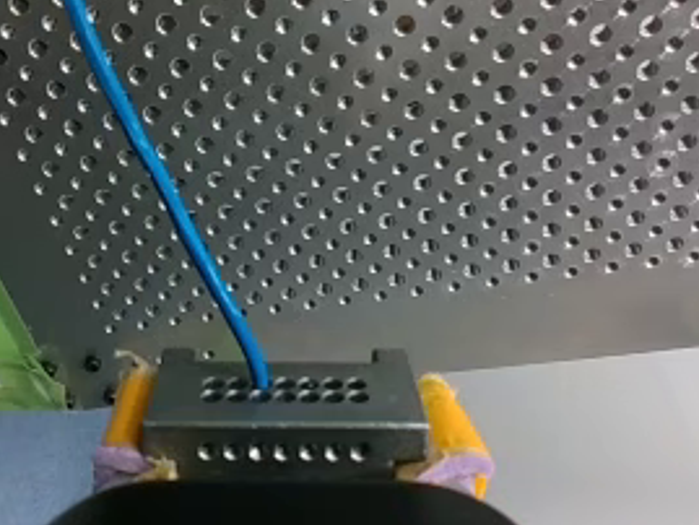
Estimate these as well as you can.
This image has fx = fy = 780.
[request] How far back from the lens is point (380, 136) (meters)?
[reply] Its depth is about 0.374 meters.
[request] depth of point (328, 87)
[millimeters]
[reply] About 357 millimeters from the camera.
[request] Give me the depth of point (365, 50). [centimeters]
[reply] Roughly 34.6 centimeters.
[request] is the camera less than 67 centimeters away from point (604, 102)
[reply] Yes.
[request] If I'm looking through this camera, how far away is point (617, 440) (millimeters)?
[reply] About 760 millimeters.
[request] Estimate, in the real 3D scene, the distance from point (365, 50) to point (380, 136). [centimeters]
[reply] Estimated: 4.4 centimeters.
